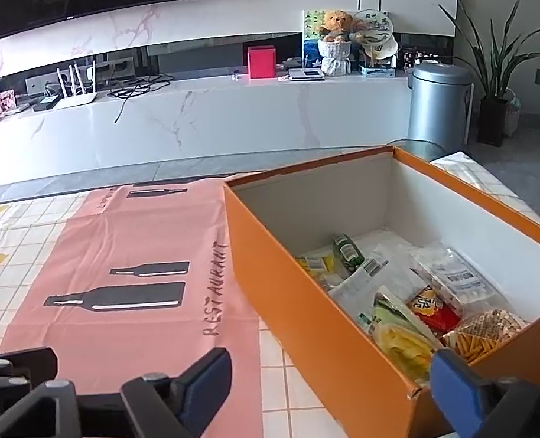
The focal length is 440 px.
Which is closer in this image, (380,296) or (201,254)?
(380,296)

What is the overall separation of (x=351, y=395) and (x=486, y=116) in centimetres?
203.3

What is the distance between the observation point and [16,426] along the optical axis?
67 millimetres

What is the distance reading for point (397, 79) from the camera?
5.973ft

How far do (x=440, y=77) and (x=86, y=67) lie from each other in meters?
1.584

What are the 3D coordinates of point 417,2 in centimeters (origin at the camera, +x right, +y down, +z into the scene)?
(66.4, -105.0, 185.8)

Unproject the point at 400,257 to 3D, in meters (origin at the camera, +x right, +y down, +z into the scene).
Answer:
(0.155, 0.045, 0.512)

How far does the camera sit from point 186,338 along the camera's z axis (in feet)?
1.374

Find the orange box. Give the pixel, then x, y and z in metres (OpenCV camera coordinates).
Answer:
[332, 350], at (0.042, 0.089, 0.291)

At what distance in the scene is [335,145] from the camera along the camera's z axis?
1.947 metres

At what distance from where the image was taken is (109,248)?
1.875 ft

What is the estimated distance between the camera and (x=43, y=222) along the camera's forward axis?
658 mm

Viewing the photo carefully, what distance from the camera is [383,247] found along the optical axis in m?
0.531

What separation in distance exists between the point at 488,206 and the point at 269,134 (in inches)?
61.90

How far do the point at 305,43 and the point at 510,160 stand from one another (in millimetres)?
1093

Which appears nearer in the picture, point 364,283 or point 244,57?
point 364,283

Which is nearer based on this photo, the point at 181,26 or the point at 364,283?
the point at 364,283

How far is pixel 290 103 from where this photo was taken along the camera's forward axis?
72.95 inches
